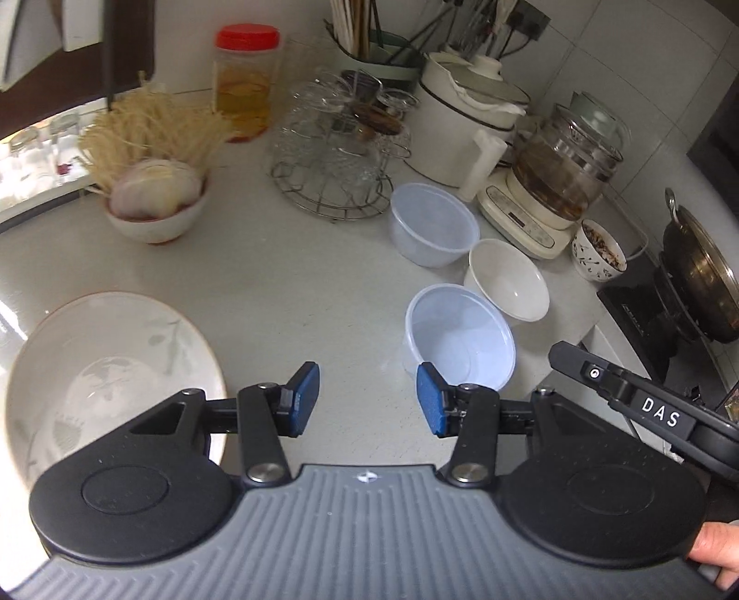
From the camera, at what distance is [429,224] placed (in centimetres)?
44.9

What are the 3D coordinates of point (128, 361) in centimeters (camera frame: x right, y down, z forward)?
(-19.4, 5.7, 22.5)

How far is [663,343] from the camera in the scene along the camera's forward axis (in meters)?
0.503

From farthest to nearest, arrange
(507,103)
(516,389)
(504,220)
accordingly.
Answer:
1. (504,220)
2. (507,103)
3. (516,389)

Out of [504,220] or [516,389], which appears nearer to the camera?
[516,389]

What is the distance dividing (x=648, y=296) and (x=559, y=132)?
43.4 cm

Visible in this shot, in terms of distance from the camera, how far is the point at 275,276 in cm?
34.0

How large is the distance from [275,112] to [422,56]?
28.9cm

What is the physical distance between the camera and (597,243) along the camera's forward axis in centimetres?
56.0

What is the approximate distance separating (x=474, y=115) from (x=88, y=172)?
0.480 meters

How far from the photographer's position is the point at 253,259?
1.125ft

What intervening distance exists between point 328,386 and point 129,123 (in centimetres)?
31.5

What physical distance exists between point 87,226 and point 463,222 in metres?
0.468

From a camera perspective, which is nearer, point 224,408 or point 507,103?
point 224,408

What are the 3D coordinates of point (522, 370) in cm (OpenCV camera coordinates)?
(17.8, 9.4, 36.8)

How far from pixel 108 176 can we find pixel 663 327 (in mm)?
937

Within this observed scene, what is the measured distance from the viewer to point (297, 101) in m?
0.321

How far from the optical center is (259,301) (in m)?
0.318

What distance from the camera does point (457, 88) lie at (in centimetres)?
41.1

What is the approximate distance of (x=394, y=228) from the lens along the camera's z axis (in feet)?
1.307

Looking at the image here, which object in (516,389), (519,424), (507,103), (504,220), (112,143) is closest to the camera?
(519,424)

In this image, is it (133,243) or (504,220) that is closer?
(133,243)

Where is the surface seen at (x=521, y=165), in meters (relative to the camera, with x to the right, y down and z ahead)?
(0.251, -0.206, 0.510)
